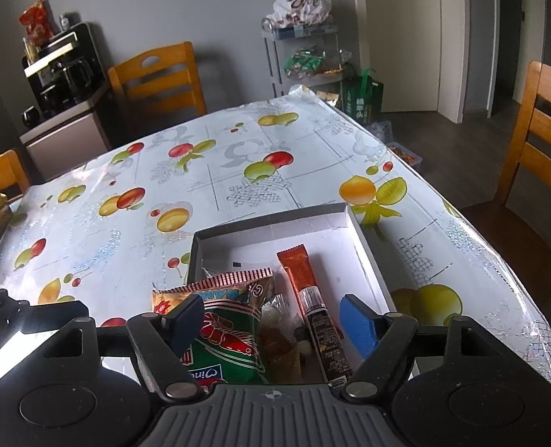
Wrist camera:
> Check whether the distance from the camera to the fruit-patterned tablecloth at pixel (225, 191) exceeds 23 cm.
yes
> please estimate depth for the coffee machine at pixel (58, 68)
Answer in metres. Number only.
1.026
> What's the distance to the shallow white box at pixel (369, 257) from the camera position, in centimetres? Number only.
30.1
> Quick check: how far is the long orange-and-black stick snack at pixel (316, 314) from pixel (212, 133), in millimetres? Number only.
510
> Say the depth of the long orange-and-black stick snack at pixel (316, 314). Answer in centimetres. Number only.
26.3
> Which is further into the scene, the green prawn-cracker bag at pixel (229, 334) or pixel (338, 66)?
pixel (338, 66)
